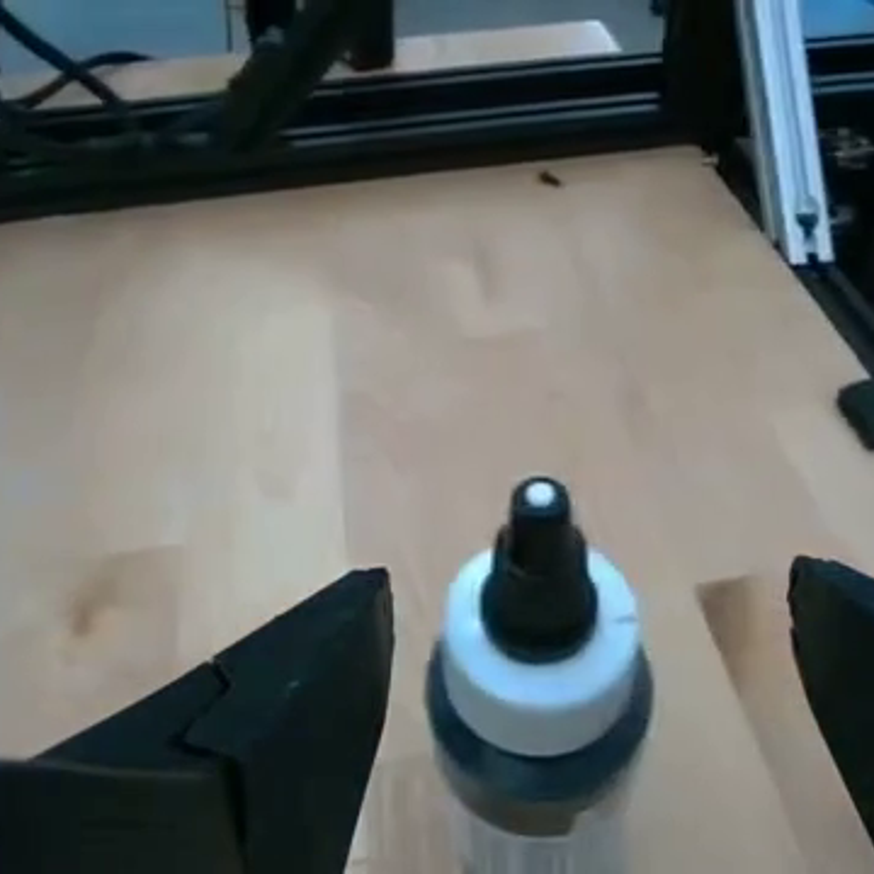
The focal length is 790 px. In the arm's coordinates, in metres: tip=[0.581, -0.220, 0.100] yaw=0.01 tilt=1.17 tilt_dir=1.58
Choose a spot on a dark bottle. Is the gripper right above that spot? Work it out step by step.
Dark bottle: pixel (542, 693)
Spot straight below the gripper: (561, 820)
Gap right in the picture ≈ -0.007 m
Gap up in the picture ≈ -0.018 m (measured in the arm's xy plane; from this camera angle, the point appears above the landing spot)
Picture right, in the arm's axes = (cos(yaw), sin(yaw)) = (cos(0.01), sin(0.01)) = (1.000, 0.010)
Picture up, in the arm's axes = (-sin(yaw), cos(yaw)) = (-0.010, 1.000)
Move = gap right × picture right + gap up × picture up = -0.007 × (1.000, 0.010) + (-0.018) × (-0.010, 1.000) = (-0.007, -0.018) m
Goal = tip + move = (0.581, -0.220) + (-0.007, -0.018) = (0.574, -0.238) m
Distance to move = √((-0.007)² + (-0.018)²) = 0.019 m
Lined up (within 0.02 m)? 0.019 < 0.02, so yes
